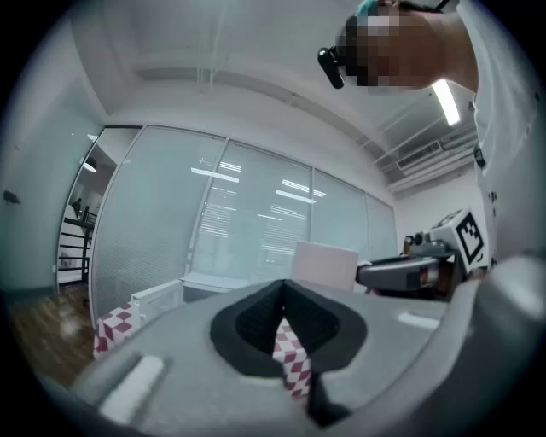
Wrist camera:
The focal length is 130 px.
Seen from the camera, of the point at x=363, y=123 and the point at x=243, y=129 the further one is the point at x=363, y=123.
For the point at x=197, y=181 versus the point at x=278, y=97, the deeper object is the point at x=278, y=97.
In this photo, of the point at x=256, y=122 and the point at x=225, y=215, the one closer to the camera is the point at x=225, y=215.
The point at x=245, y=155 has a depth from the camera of 4.7 feet.
